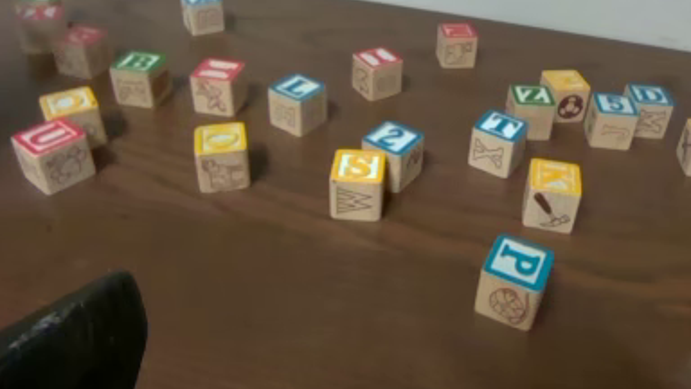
1. depth from camera for the yellow-topped cube at pixel x=220, y=139
35.4 cm
2. Before I do anything, I need to know how wide the yellow-topped cube at pixel x=220, y=139 is.
2.9 cm
